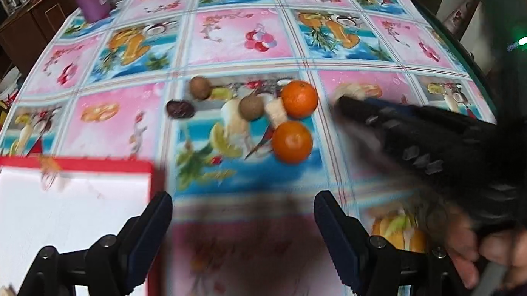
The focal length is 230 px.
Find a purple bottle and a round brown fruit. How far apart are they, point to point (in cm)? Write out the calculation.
Purple bottle: at (90, 1), depth ≈ 31.6 cm
Round brown fruit: at (251, 105), depth ≈ 19.5 cm
Offset in the image plane ≈ 37.5 cm
Depth offset = 31.6 − 19.5 = 12.1 cm
Distance = √(offset in the image plane² + depth offset²) = √(37.5² + 12.1²) = 39.4 cm
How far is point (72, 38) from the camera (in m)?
0.329
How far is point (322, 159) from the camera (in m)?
0.186
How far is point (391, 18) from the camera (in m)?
0.317
